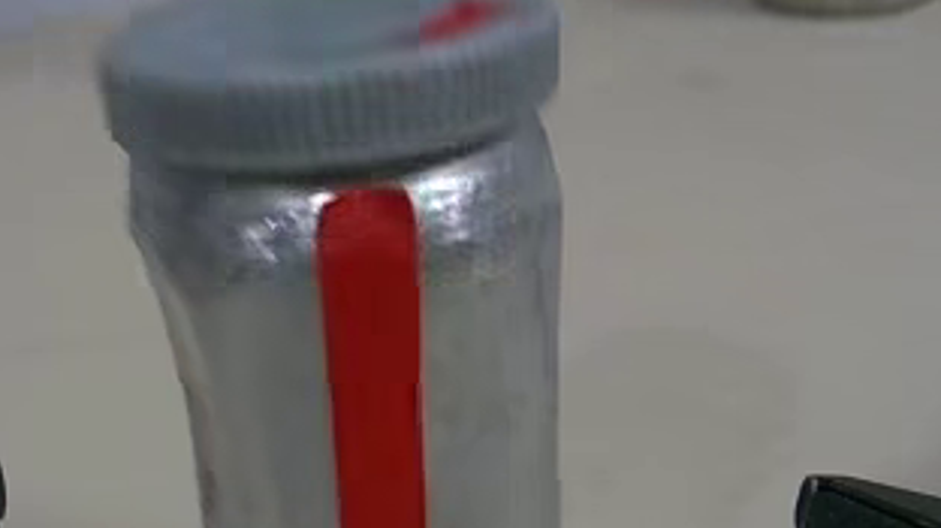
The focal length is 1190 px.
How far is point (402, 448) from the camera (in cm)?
12.8
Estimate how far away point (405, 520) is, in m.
0.133
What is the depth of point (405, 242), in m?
0.116
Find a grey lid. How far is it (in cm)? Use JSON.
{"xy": [387, 67], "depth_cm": 11.0}
